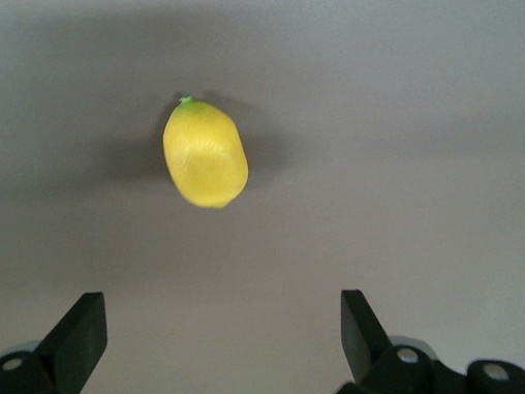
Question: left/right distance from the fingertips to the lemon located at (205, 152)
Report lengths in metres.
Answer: left: 0.021 metres

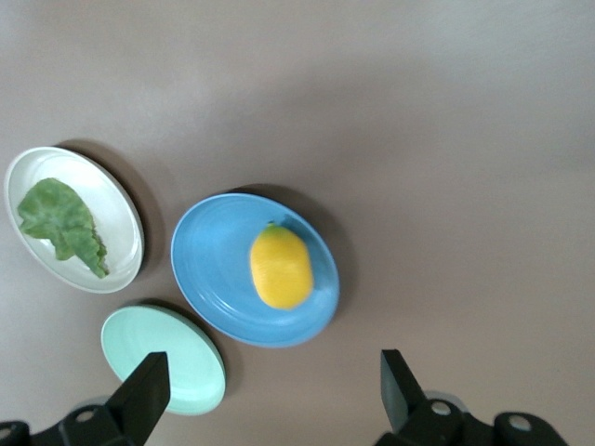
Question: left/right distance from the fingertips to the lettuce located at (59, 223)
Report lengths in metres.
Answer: left: 0.293 metres

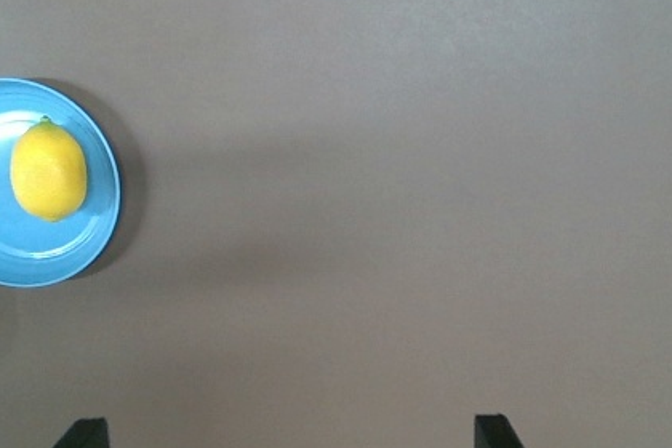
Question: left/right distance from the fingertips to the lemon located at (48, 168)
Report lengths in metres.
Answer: left: 0.229 metres

